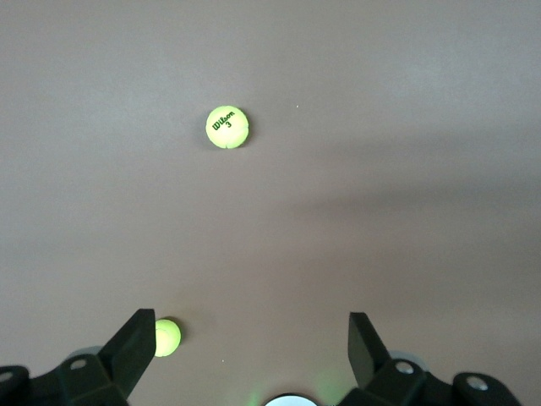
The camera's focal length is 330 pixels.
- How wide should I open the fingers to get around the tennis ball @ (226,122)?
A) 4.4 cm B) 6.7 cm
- B
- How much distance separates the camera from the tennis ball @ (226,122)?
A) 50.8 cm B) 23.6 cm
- A
